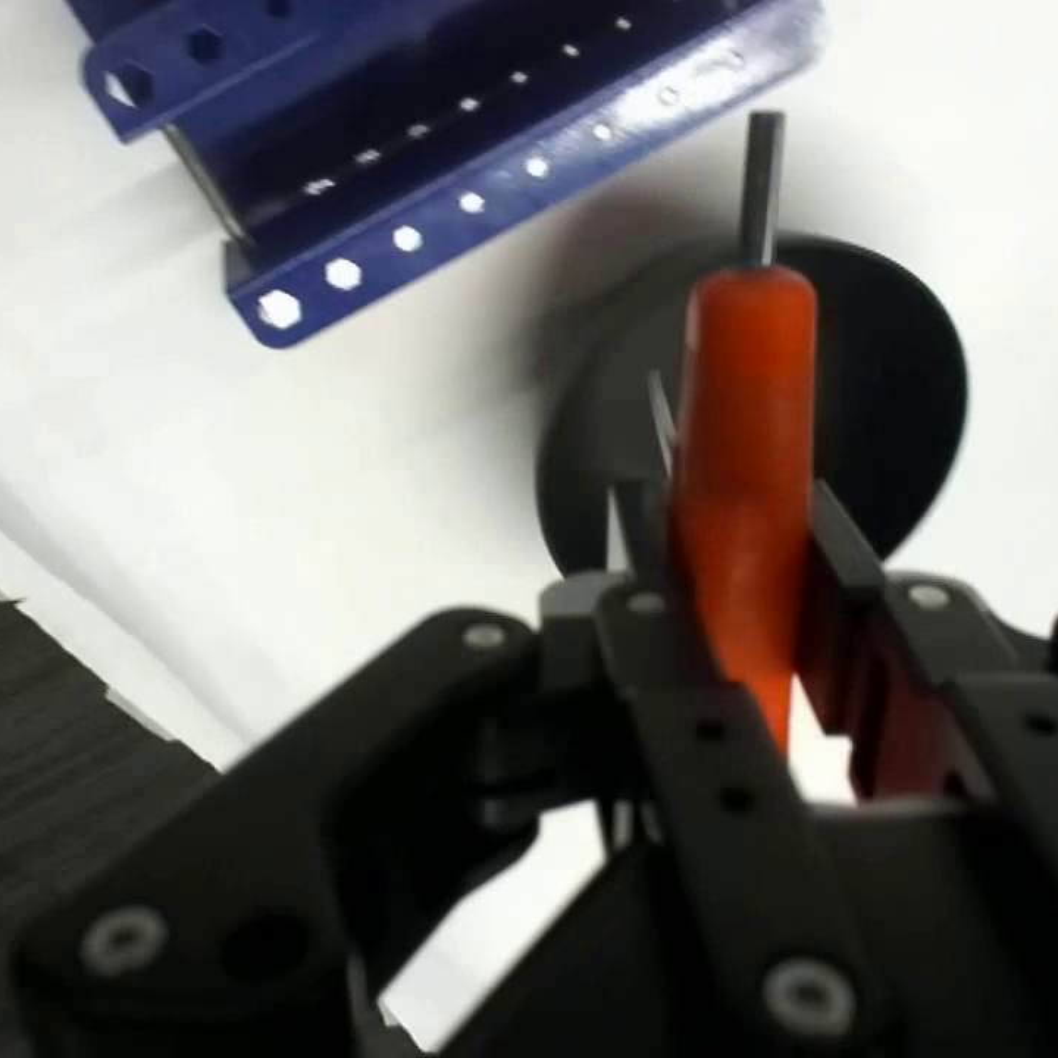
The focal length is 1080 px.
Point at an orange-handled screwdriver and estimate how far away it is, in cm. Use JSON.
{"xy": [748, 391], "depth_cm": 14.7}
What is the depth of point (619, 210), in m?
0.354
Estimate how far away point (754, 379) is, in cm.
14.6
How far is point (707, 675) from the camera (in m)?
0.112
